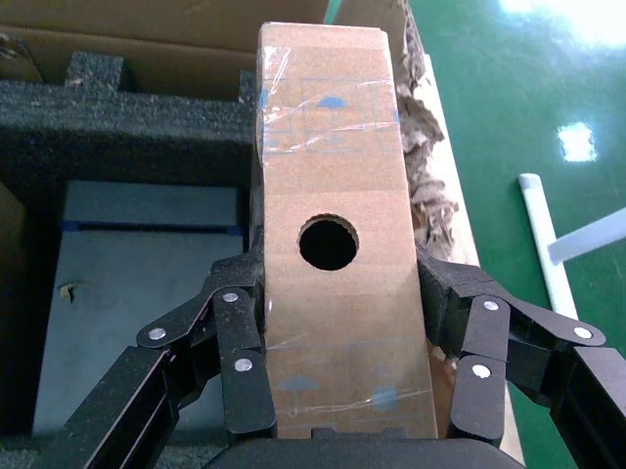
### Give me the depth of the box at pixel <333, 225>. In inches, please.
Around 5.7 inches.

### The surface at <105, 225> is how far from the camera (inches)?
Around 15.5 inches.

### Is the surface at <557, 221> less than 24 inches away from where the picture was taken? Return a boolean.
False

### The surface at <47, 95> to the box at pixel <333, 225>, how far (inches)?
Around 12.0 inches.

### Camera-wise, the surface at <58, 71> or the surface at <539, 444>, which is closer?
The surface at <58, 71>.

### How far would I have to move to get from the surface at <105, 225> to the surface at <539, 444> in a straight line (inches)?
Around 42.9 inches.

### What is the Euclidean distance between the surface at <557, 221> and the surface at <321, 350> (inches)?
Around 57.8 inches.

